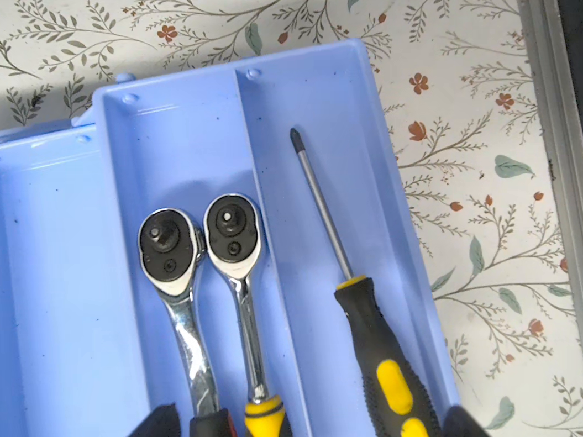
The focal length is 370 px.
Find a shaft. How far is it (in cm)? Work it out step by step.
Position in the image: (295, 135)
Endpoints: (292, 128), (350, 278)
Span in the image = √((350 − 292)² + (278 − 128)²) = 161 px
True span ≈ 7.2 cm
Distance from the camera = focal length × true span / span in the image = 370 × 7.2 / 161 = 16.5 cm
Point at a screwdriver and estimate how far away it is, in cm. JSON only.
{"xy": [402, 413], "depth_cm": 14.4}
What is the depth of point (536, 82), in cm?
33.6
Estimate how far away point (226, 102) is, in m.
0.186
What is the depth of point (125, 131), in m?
0.172
